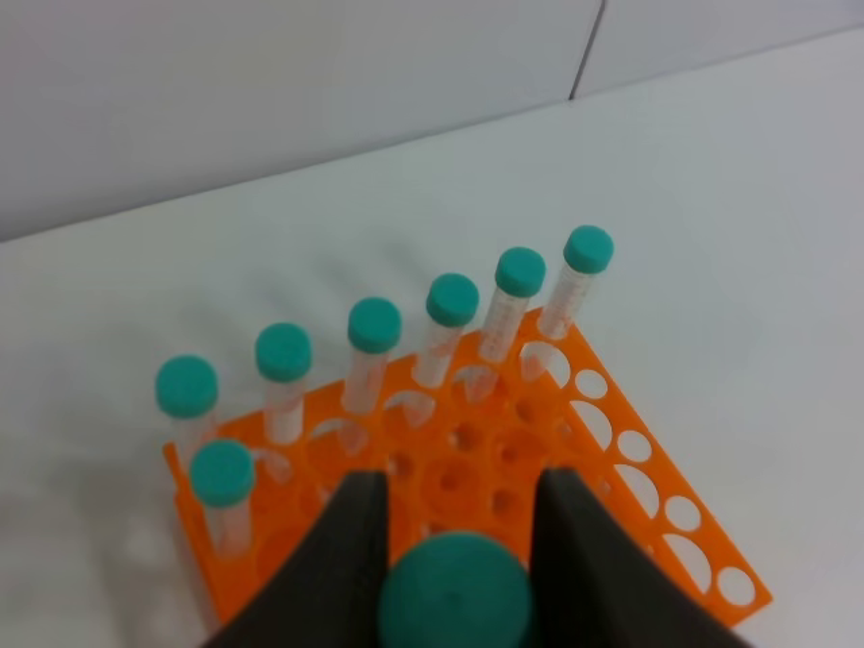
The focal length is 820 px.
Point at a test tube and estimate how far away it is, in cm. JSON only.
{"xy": [186, 384], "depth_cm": 29.3}
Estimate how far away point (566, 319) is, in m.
0.410
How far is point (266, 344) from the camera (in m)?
0.309
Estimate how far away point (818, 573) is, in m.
0.429
